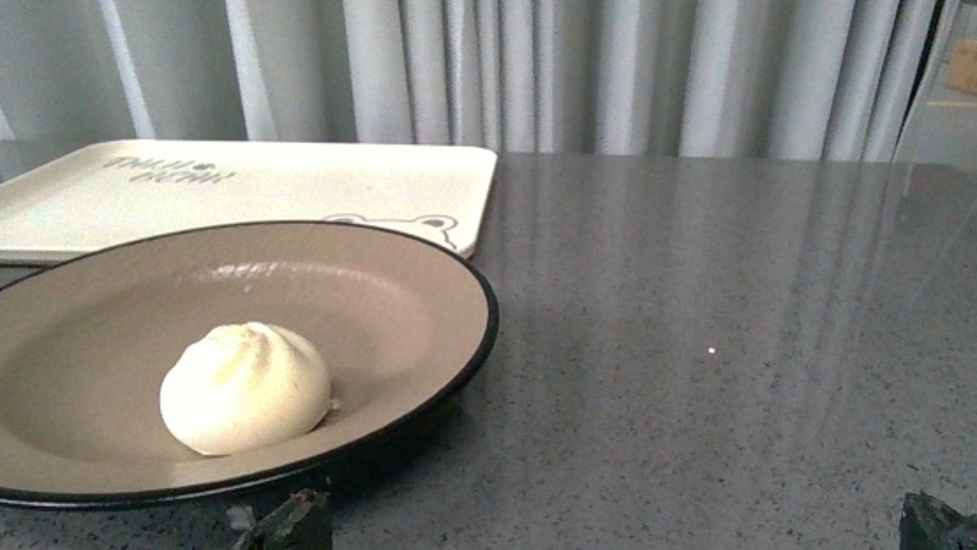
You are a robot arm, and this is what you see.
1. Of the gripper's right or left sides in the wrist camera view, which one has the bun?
left
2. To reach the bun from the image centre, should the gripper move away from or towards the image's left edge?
towards
